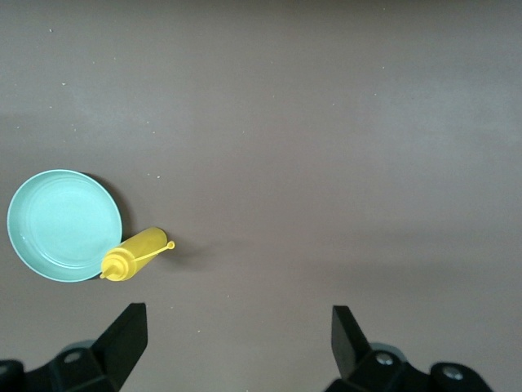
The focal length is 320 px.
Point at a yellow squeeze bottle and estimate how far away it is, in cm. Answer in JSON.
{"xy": [126, 259], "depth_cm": 42.3}
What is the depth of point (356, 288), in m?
0.573
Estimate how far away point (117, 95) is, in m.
0.537
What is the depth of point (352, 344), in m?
0.114
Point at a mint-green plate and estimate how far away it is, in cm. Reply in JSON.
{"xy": [64, 220], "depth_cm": 55.9}
